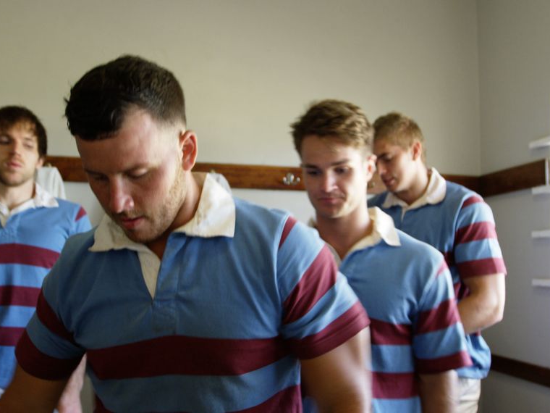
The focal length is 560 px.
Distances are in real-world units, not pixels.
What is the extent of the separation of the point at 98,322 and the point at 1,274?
104 cm

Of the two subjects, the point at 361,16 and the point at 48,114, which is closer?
the point at 48,114

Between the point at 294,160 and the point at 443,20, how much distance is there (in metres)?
1.27

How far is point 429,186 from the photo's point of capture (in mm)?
2094

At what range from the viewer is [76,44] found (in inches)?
107

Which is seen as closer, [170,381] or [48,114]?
[170,381]

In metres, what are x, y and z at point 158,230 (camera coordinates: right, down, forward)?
(-0.21, 0.04, 0.99)

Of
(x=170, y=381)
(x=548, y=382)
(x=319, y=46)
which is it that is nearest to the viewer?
(x=170, y=381)

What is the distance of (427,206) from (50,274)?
140 cm

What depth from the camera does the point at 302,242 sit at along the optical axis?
3.22ft

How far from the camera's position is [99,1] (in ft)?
9.10

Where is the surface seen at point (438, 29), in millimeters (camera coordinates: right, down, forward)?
(967, -1044, 3322)

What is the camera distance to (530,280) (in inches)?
111

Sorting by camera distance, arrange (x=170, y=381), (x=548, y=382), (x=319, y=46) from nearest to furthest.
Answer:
(x=170, y=381)
(x=548, y=382)
(x=319, y=46)

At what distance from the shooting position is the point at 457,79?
333 cm

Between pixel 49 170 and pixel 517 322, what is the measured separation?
2.40 meters

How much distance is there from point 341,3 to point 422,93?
2.28 ft

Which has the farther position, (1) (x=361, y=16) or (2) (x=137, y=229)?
(1) (x=361, y=16)

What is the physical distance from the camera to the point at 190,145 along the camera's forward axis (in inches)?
41.4

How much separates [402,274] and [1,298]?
1.32 meters

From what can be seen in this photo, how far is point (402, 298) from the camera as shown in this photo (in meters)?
1.36

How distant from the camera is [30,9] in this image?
267 cm

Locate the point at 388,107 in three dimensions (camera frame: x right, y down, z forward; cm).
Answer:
(65, -56, 321)
